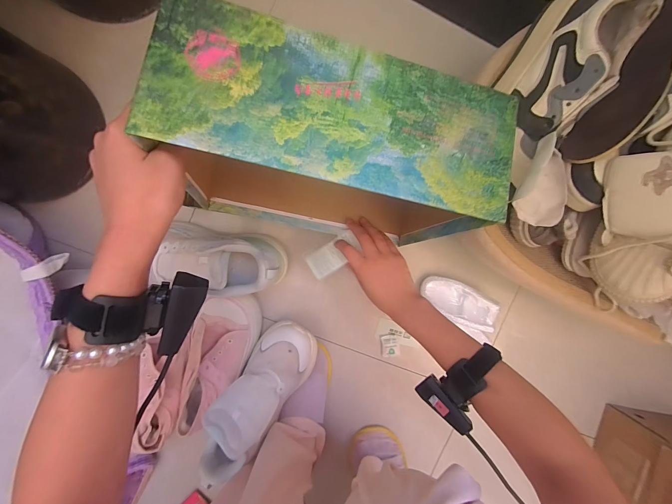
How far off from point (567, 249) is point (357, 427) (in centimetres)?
47.9

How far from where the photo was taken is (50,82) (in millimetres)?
369

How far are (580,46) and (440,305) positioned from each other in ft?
1.229

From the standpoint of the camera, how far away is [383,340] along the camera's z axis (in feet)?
1.821

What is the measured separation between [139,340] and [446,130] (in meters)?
0.306

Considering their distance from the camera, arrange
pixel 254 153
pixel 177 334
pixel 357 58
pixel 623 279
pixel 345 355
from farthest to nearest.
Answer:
pixel 345 355 → pixel 623 279 → pixel 177 334 → pixel 357 58 → pixel 254 153

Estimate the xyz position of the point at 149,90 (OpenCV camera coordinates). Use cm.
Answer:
(-12.8, -11.1, 20.3)

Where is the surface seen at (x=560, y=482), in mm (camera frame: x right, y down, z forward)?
(193, 198, 255)

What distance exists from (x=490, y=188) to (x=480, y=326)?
12.91 inches

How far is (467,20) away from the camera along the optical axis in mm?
501

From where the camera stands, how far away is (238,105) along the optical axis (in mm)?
215

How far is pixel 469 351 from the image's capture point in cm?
34.1

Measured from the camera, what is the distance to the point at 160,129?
7.92 inches

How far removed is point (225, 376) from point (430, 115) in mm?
487

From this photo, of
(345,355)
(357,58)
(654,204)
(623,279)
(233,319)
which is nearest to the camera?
(357,58)

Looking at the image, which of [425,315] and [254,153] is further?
[425,315]

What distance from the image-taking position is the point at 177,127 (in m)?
0.205

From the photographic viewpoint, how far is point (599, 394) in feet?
2.160

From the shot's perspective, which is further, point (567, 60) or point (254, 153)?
point (567, 60)

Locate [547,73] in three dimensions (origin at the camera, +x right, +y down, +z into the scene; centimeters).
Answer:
(22.2, -18.7, 31.1)

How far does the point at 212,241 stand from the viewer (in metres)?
0.430

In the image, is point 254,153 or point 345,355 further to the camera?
point 345,355

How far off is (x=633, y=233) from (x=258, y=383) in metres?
0.501
